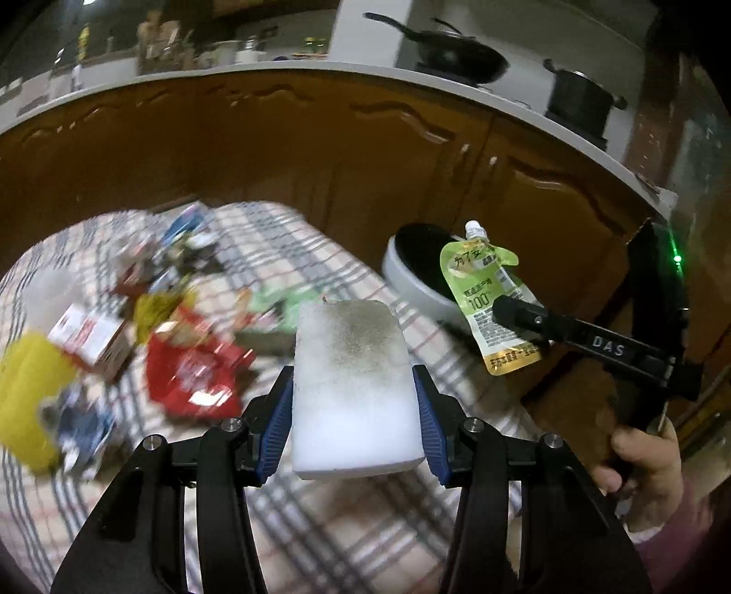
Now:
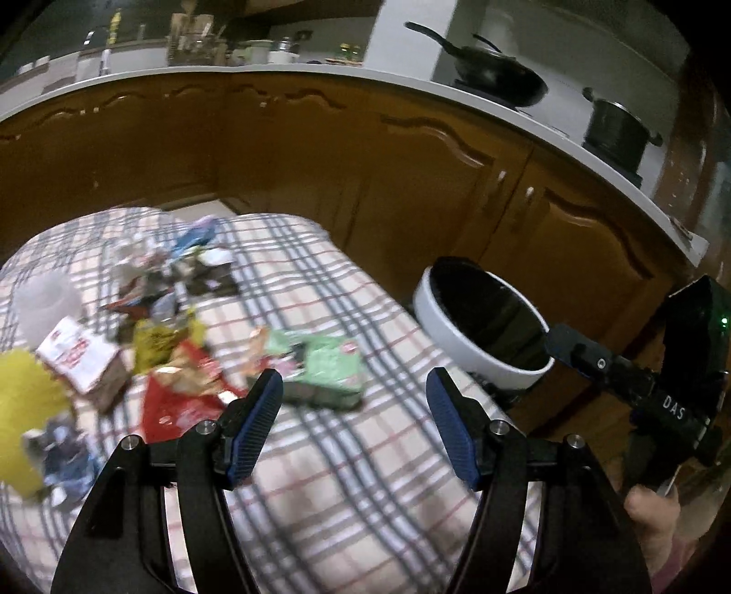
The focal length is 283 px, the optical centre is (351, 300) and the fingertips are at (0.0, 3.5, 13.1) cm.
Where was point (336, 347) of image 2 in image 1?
[312, 303]
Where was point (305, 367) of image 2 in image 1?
[284, 320]
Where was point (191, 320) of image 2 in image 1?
[184, 290]
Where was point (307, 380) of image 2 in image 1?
[286, 332]
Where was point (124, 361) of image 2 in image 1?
[127, 336]
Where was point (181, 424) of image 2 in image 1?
[180, 374]
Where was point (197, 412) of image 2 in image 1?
[192, 361]
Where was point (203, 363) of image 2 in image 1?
[197, 325]
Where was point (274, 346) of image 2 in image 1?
[257, 304]
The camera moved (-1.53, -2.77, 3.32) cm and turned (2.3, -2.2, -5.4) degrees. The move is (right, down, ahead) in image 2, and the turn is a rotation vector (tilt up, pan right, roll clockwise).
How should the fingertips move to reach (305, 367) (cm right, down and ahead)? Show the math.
Match in image 1: (284, 320)
Lens distortion: small
Without the rotation = (284, 320) rotated by (-2.3, 2.2, 5.4) degrees = (293, 325)
Parallax in y = 325 - 367 = -42 px
Pixels from centre = 325 - 300 = 25 px
Depth = (focal length · move down - pixels from centre · move ahead) / parallax = (283 · (-2.77) - 25 · 3.32) / (-42) = (-783.91 - 83) / (-42) = -866.91 / (-42) = 20.6 cm
Right of the camera = (x - centre x) · depth / focal length = (305 - 351) · 20.6 / 283 = -3.3 cm
Down from the camera = (y - centre y) · depth / focal length = (367 - 300) · 20.6 / 283 = 4.9 cm
From the fingertips = (right, down, depth) - fingertips = (-3.3, 4.9, 20.6) - (0.0, 3.5, 13.1) = (-3.3, 1.4, 7.5) cm
Between the fingers? no
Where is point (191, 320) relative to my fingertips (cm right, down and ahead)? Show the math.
Match in image 1: (184, 290)
Lens distortion: too large to triangulate
Estimated depth ≈ 17.3 cm
Right of the camera ≈ -11.1 cm
Down from the camera ≈ 1.3 cm
From the fingertips = (right, down, depth) - fingertips = (-11.1, 1.3, 17.3) - (0.0, 3.5, 13.1) = (-11.1, -2.2, 4.2) cm
Between the fingers? no
